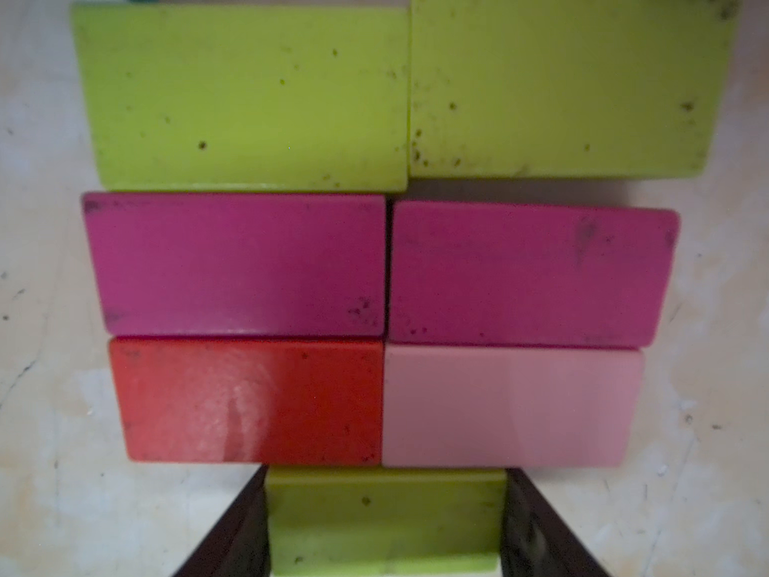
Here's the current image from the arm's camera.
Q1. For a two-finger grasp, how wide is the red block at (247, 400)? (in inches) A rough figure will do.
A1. Approx. 1 inch

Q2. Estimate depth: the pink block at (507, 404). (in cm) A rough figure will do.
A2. Approx. 8 centimeters

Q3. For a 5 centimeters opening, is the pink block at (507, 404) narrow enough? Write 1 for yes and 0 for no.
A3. 1

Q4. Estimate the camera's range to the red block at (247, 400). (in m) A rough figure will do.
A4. Approx. 0.08 meters

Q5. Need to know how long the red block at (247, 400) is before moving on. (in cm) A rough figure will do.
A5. Approx. 6 centimeters

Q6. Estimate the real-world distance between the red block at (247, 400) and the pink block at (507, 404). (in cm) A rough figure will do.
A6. Approx. 6 centimeters

